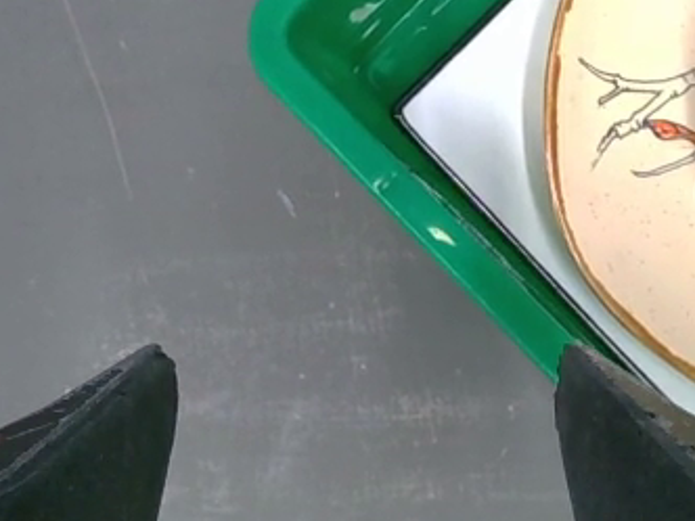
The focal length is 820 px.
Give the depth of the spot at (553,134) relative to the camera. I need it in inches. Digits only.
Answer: 9.0
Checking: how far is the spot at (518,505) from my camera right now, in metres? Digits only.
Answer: 0.274
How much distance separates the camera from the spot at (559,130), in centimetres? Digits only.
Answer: 23.1
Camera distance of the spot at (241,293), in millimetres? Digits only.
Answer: 296
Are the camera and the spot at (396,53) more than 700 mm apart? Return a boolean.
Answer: False
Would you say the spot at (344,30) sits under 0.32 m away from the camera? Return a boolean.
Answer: True
